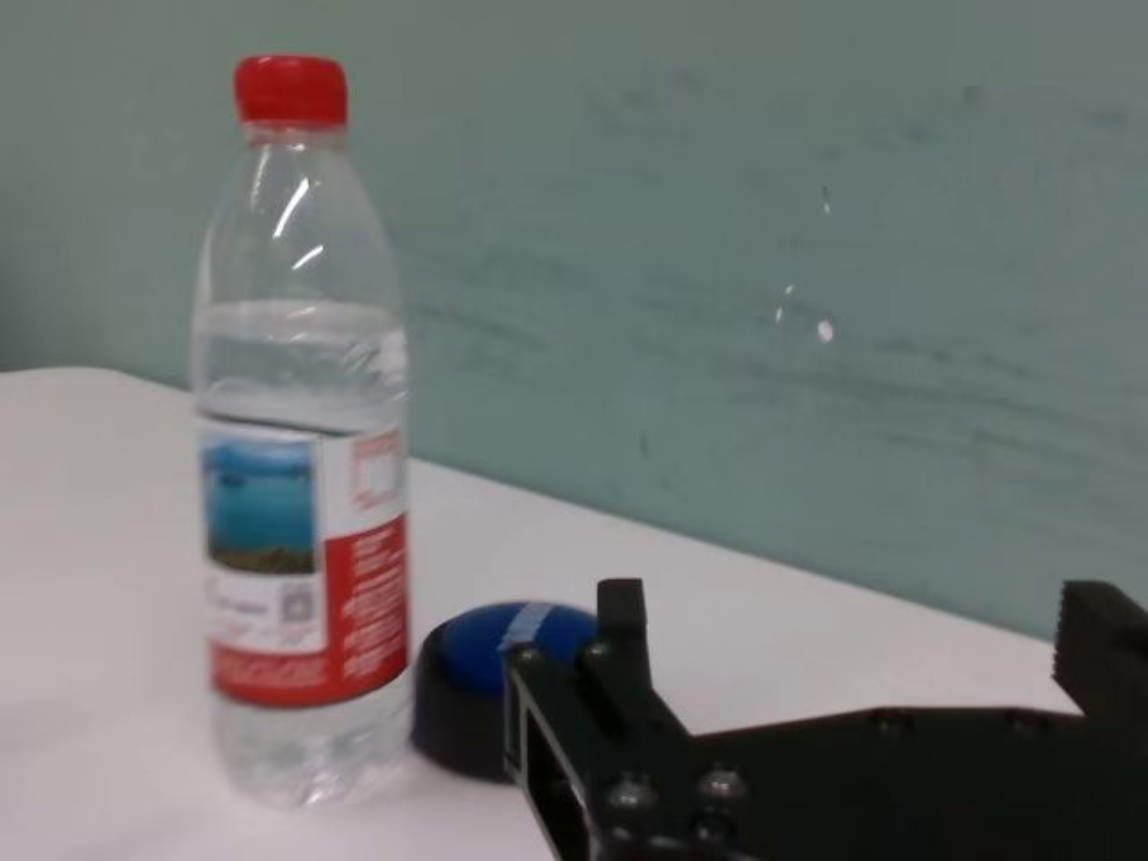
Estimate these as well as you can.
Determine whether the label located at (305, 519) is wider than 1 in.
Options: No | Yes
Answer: Yes
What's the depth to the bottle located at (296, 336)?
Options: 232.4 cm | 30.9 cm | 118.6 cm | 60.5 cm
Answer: 30.9 cm
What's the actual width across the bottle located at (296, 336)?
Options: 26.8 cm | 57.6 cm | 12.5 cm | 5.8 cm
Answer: 5.8 cm
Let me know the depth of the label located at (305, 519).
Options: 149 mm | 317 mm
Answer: 317 mm
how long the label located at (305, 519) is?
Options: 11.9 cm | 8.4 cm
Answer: 8.4 cm
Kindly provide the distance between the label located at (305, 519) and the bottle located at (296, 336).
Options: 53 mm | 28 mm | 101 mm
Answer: 53 mm
